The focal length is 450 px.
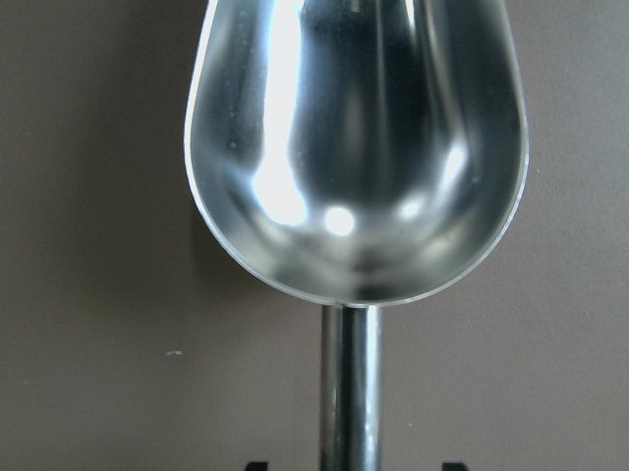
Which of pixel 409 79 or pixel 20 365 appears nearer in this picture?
pixel 409 79

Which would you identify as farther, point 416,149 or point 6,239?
point 6,239

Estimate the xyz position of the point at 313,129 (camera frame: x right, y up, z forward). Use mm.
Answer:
(-1, 34, 147)

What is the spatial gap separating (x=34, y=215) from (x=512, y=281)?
0.609ft

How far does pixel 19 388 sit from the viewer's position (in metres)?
0.178

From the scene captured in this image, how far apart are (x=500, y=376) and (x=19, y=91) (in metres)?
0.215

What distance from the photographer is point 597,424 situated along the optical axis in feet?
0.614

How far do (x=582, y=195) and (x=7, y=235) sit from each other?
22.1 cm

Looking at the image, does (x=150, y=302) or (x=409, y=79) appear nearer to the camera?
(x=409, y=79)

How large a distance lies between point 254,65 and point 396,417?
0.144 meters

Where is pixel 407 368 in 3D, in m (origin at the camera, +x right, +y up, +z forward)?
(0.037, -0.054, 0.182)

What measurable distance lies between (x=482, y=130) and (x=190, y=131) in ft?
0.301

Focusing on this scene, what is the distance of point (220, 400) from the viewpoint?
0.181m

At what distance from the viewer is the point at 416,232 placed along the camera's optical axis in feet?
0.466

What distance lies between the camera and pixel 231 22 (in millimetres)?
135

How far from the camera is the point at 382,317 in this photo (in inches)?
7.05

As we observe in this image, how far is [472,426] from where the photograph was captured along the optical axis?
0.186 meters

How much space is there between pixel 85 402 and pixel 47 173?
0.297 feet

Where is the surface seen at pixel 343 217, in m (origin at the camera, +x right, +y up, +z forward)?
(0.009, 0.005, 0.144)

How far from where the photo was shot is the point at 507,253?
17.9 cm

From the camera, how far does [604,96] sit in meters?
0.173
